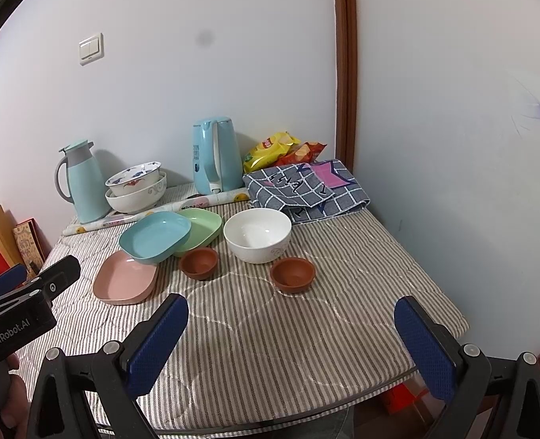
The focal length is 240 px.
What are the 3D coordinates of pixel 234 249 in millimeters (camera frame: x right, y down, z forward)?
(-60, 50, 406)

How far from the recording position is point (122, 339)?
30.5 cm

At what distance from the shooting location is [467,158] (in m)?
0.35

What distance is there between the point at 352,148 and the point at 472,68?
534 millimetres

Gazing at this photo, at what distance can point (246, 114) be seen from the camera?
2.333 ft

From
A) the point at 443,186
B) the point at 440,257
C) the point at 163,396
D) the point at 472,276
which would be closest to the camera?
the point at 163,396

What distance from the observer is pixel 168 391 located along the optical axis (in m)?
0.24

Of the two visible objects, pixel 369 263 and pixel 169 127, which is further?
pixel 169 127

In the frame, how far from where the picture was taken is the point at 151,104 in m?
0.62

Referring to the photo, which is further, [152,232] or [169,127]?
[169,127]

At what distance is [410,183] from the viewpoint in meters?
0.54

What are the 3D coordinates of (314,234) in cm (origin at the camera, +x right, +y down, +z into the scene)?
(9.4, 3.1, 50.4)

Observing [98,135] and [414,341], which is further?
[98,135]

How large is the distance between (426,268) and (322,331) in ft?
1.28

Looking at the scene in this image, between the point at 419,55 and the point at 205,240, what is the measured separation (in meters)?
0.62

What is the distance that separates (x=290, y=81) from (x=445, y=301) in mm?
723

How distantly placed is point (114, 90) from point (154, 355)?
79.6cm

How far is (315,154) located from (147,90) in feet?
1.79

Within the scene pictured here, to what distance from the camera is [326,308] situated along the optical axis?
0.34 metres

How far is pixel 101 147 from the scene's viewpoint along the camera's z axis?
634 millimetres

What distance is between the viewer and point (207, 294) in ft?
1.26

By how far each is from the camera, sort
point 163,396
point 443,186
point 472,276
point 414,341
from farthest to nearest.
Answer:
1. point 443,186
2. point 472,276
3. point 163,396
4. point 414,341

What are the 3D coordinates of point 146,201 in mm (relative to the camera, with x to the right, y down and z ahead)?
(-328, -50, 587)
